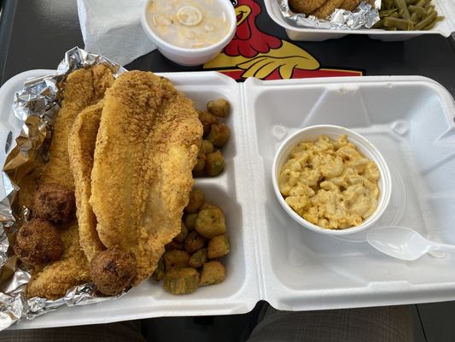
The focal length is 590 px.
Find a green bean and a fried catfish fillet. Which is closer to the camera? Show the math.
Green bean: pixel (399, 23), depth ≈ 64.6 cm
Fried catfish fillet: pixel (61, 174), depth ≈ 51.6 cm
Compare the depths: 51.6 < 64.6
Answer: fried catfish fillet
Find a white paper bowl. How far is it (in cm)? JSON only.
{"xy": [360, 146], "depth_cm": 57.4}
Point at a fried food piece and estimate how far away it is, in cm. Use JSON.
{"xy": [142, 167], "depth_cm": 49.3}
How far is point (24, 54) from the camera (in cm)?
65.1
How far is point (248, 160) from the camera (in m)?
0.541
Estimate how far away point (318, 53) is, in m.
0.668
